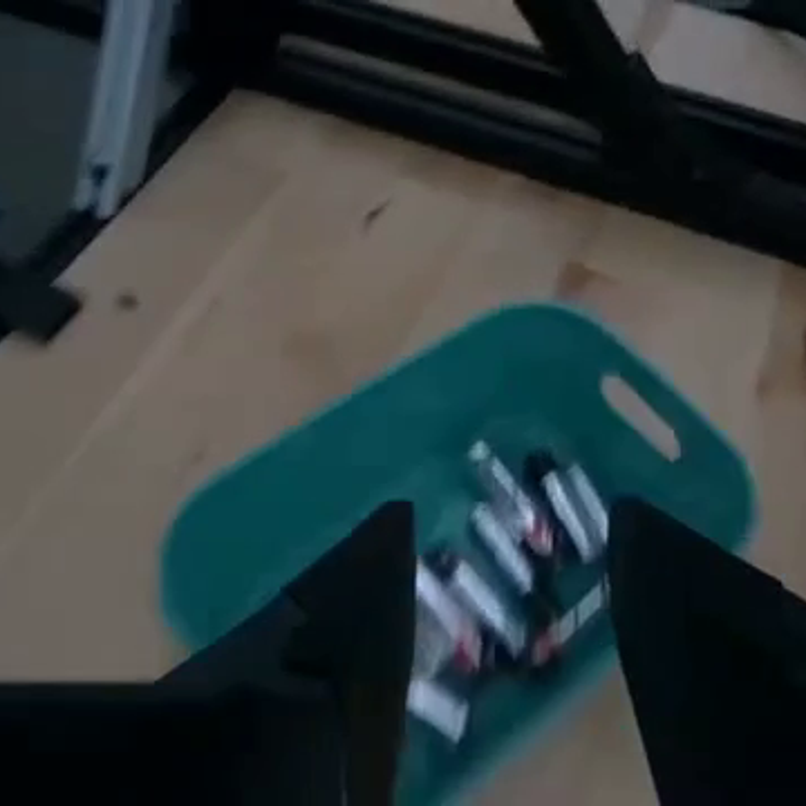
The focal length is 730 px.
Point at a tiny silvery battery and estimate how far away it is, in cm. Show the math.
Location: (525, 518)
Edges: (471, 450), (552, 554)
Span in pixels = √((552 − 471)² + (554 − 450)²) = 132 px
True span ≈ 4.6 cm
Depth = focal length × true span / span in pixels = 730 × 4.6 / 132 = 25.4 cm
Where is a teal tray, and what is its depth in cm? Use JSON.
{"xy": [500, 388], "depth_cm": 25.0}
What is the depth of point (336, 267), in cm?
30.9
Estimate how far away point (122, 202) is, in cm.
32.8
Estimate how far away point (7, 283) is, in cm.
29.2
